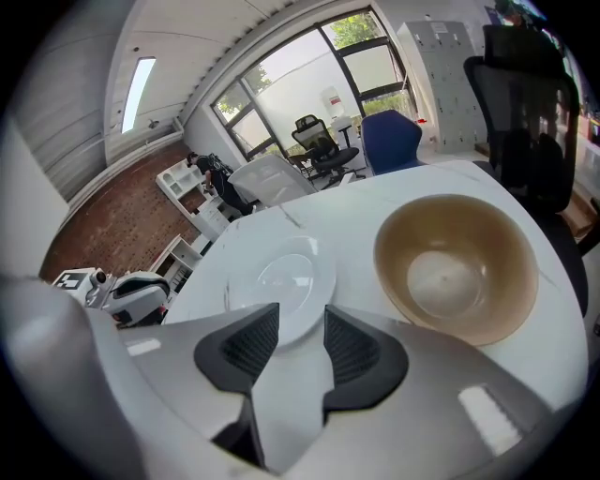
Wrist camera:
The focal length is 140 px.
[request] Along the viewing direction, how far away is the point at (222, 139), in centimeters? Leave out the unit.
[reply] 243.4
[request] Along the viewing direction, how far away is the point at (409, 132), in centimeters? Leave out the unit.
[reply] 66.9
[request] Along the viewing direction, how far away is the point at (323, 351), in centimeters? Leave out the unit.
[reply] 10.0
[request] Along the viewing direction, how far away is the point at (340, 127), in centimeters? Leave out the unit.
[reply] 163.8
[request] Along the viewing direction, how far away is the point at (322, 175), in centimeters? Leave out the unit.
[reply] 253.1
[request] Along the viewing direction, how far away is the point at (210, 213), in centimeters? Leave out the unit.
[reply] 257.4
